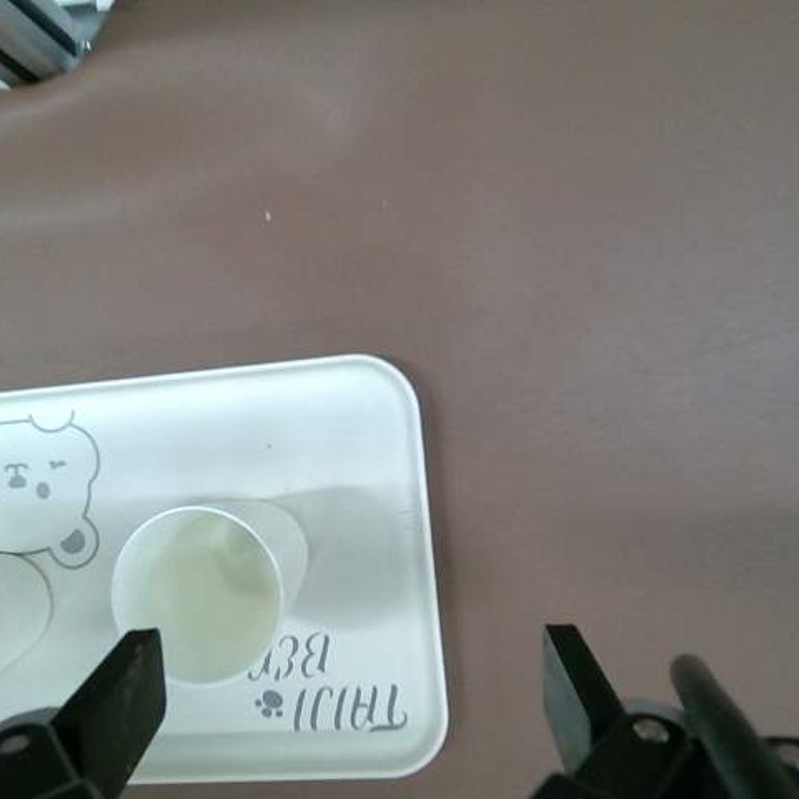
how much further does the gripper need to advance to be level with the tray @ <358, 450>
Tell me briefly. About 18.6 centimeters along the axis.
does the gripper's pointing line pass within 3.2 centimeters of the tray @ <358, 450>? yep
